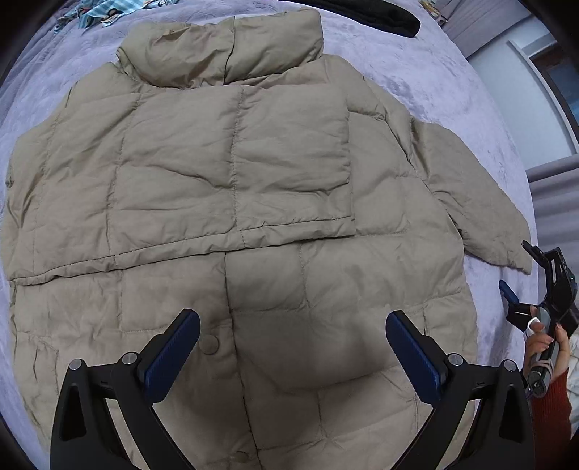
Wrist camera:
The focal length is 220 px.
Q: What's the camera depth reading for the large beige padded jacket seen at (235, 181)? Write 'not visible' for anything that's not in the picture.
A: Roughly 15.2 centimeters from the viewpoint.
